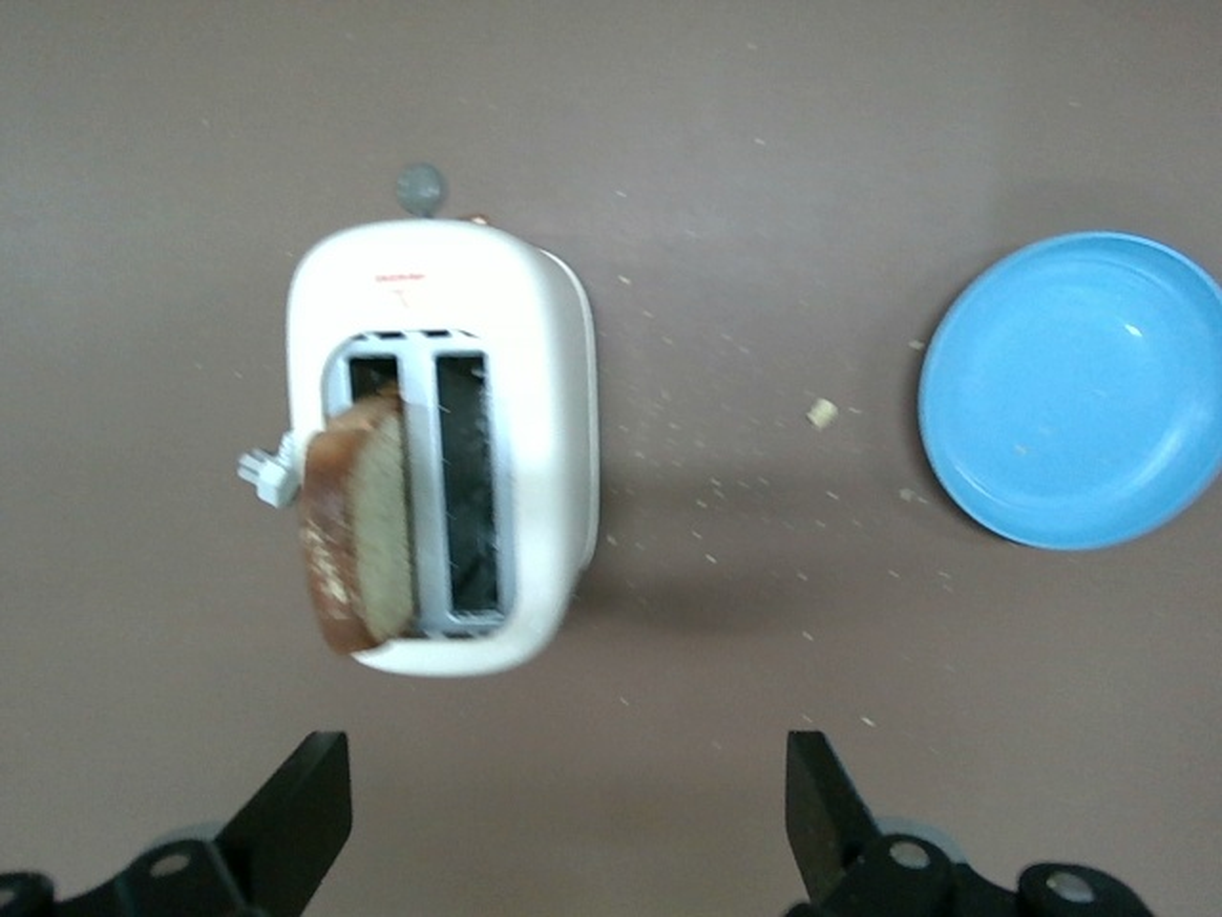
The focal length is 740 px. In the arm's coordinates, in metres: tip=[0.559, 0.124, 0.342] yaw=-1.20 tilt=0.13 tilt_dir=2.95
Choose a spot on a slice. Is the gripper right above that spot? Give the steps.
Slice: at (354, 482)
Going straight down, the gripper lands at: (637, 456)
Gap right in the picture ~ -0.101 m
Gap up in the picture ~ 0.032 m (as if seen from straight overhead; perspective puts the point's pixel below the landing spot)
Picture right, in the arm's axes = (cos(yaw), sin(yaw)) = (cos(-1.20), sin(-1.20)) = (0.362, -0.932)
Picture up, in the arm's axes = (-sin(yaw), cos(yaw)) = (0.932, 0.362)
Move = gap right * picture right + gap up * picture up = -0.101 * (0.362, -0.932) + 0.032 * (0.932, 0.362) = (-0.007, 0.106) m
Goal = tip + move = (0.559, 0.124) + (-0.007, 0.106) = (0.552, 0.230) m
Distance to move = sqrt((-0.007)**2 + 0.106**2) = 0.106 m
Lined up (within 0.02 m)? 0.106 >= 0.02, so no
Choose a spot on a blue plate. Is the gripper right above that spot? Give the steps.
Blue plate: at (1072, 381)
Going straight down, the gripper lands at: (637, 456)
Gap right in the picture ~ 0.282 m
Gap up in the picture ~ 0.049 m
Picture right, in the arm's axes = (cos(yaw), sin(yaw)) = (cos(-1.20), sin(-1.20)) = (0.362, -0.932)
Picture up, in the arm's axes = (-sin(yaw), cos(yaw)) = (0.932, 0.362)
Move = gap right * picture right + gap up * picture up = 0.282 * (0.362, -0.932) + 0.049 * (0.932, 0.362) = (0.148, -0.245) m
Goal = tip + move = (0.559, 0.124) + (0.148, -0.245) = (0.707, -0.121) m
Distance to move = sqrt(0.148**2 + (-0.245)**2) = 0.286 m
Lined up (within 0.02 m)? 0.286 >= 0.02, so no
